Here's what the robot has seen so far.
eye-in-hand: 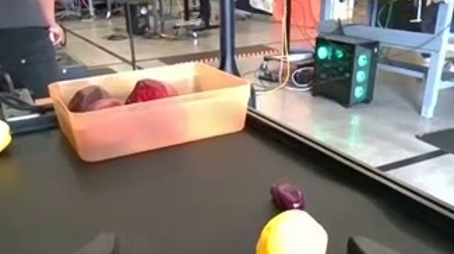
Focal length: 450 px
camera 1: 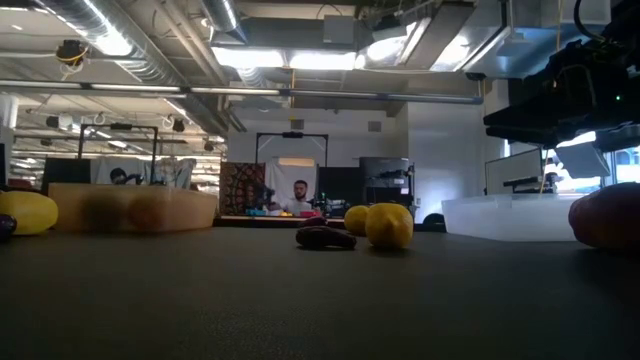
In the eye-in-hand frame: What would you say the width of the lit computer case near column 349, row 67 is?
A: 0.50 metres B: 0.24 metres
A
